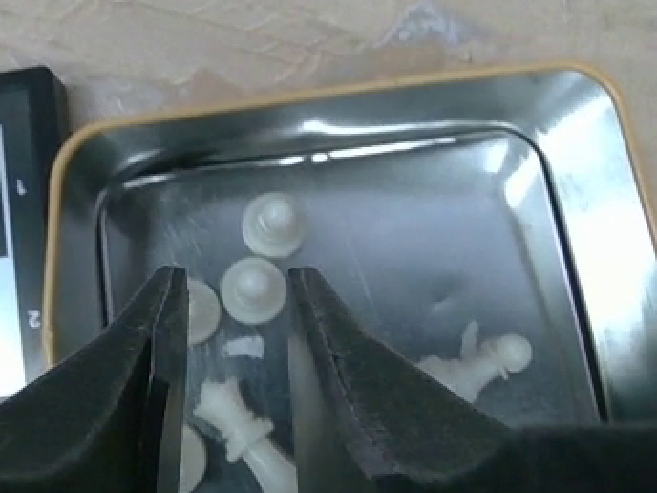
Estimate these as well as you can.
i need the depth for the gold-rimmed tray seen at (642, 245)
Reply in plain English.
Around 16.6 centimeters.
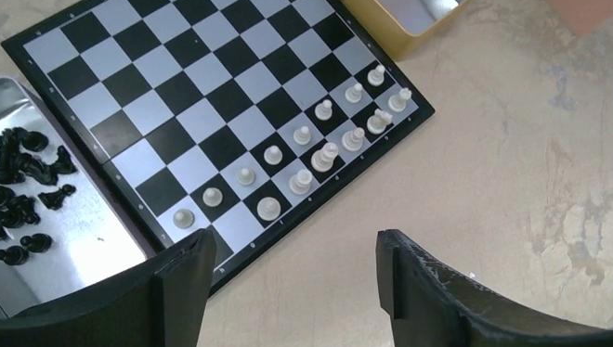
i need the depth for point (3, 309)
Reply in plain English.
Around 31.7 centimeters.
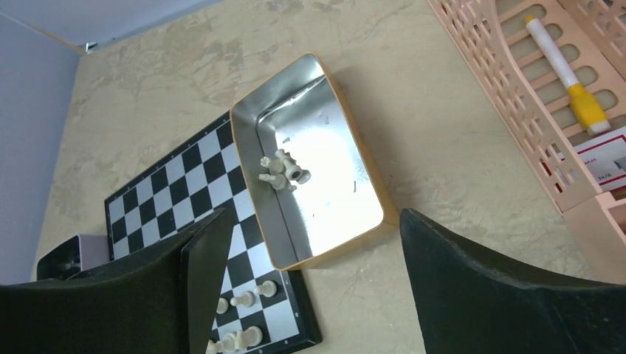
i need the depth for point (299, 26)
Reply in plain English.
Around 39.6 centimeters.
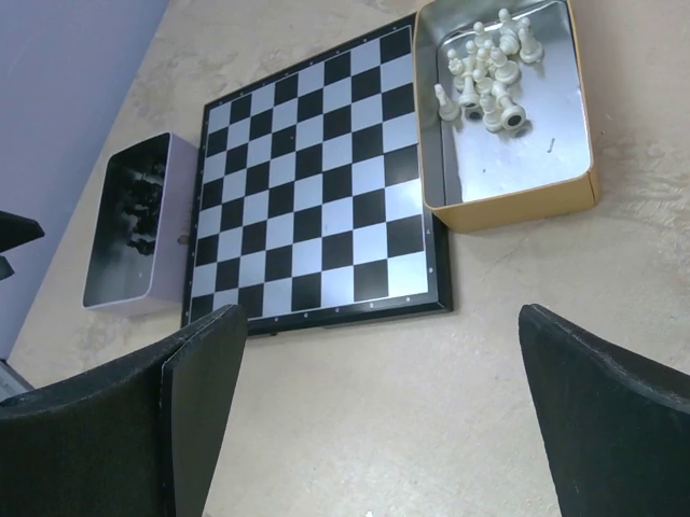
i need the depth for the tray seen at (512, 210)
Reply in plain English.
Around 31.6 centimeters.
